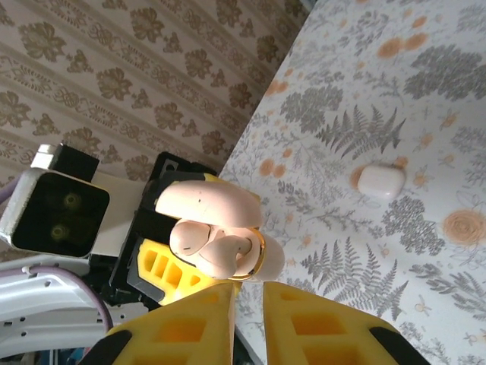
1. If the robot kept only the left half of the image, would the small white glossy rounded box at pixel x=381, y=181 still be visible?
No
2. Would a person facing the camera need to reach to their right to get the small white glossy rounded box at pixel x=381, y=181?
No
